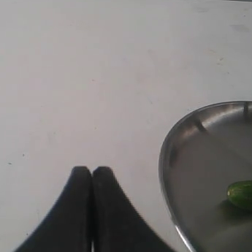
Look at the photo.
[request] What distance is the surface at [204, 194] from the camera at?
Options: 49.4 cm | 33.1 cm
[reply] 33.1 cm
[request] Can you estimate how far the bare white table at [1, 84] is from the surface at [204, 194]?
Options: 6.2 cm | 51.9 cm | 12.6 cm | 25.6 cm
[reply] 25.6 cm
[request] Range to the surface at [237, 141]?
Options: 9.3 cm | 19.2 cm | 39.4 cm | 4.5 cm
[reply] 39.4 cm
